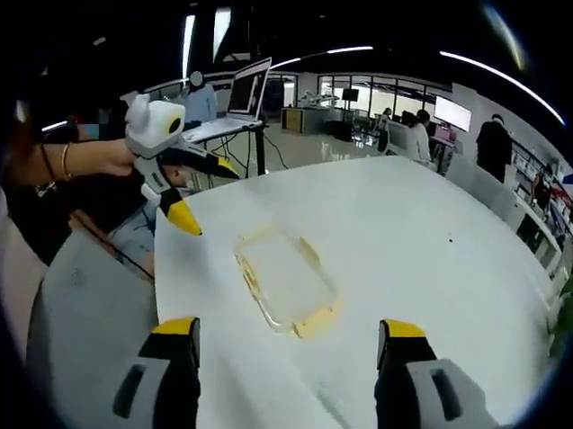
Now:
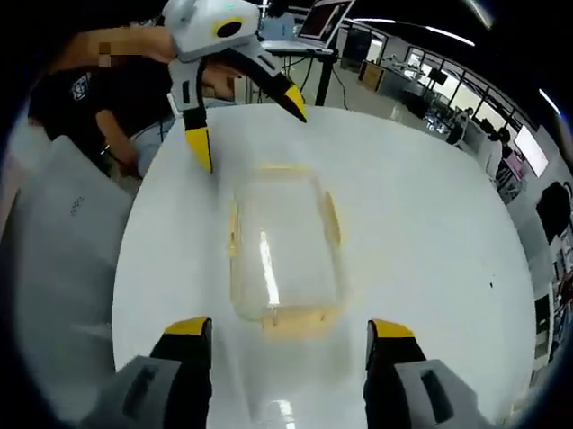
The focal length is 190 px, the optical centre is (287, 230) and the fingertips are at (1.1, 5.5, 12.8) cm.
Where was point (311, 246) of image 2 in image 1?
[303, 273]
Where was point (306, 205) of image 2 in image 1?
[287, 250]
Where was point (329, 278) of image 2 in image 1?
[323, 287]
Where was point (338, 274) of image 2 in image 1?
[329, 284]
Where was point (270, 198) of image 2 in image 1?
[261, 254]
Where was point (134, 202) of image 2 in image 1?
[155, 285]
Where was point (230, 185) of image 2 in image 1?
[228, 254]
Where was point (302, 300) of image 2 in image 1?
[313, 305]
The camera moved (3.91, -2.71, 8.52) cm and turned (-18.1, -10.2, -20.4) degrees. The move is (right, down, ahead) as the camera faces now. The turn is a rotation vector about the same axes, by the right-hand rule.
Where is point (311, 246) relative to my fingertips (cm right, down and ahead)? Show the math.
Match in image 1: (303, 273)
Lens distortion: small
With the camera's turn undone = (303, 273) rotated by (18.1, 10.2, 20.4) degrees = (331, 223)
Parallax in y = 223 - 246 = -23 px
Pixels from centre = 223 - 230 = -7 px
Depth = (focal length × move down - pixels from centre × move ahead) / parallax = (190 × (-2.71) - (-7) × 8.52) / (-23) = (-514.9 - (-59.64)) / (-23) = -455.26 / (-23) = 19.8 cm
Right of the camera = (x - centre x) × depth / focal length = (311 - 287) × 19.8 / 190 = 2.5 cm
Down from the camera = (y - centre y) × depth / focal length = (246 - 230) × 19.8 / 190 = 1.7 cm
Offset = (right, down, depth) - fingertips = (2.5, 1.7, 19.8) - (1.1, 5.5, 12.8) = (1.4, -3.8, 7.0) cm
Would closing now pinch that exact spot? no
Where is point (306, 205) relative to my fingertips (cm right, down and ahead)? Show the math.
Match in image 1: (287, 250)
Lens distortion: small
With the camera's turn undone = (287, 250) rotated by (18.1, 10.2, 20.4) degrees = (325, 195)
Parallax in x = 325 - 306 = 19 px
Pixels from centre = 325 - 287 = 38 px
Depth = (focal length × move right - pixels from centre × move ahead) / parallax = (190 × 3.91 - 38 × 8.52) / 19 = (742.9 - 323.76) / 19 = 419.14 / 19 = 22.1 cm
Right of the camera = (x - centre x) × depth / focal length = (306 - 287) × 22.1 / 190 = 2.2 cm
Down from the camera = (y - centre y) × depth / focal length = (205 - 230) × 22.1 / 190 = -2.9 cm
Offset = (right, down, depth) - fingertips = (2.2, -2.9, 22.1) - (1.1, 5.5, 12.8) = (1.1, -8.4, 9.3) cm
Would closing now pinch that exact spot? no
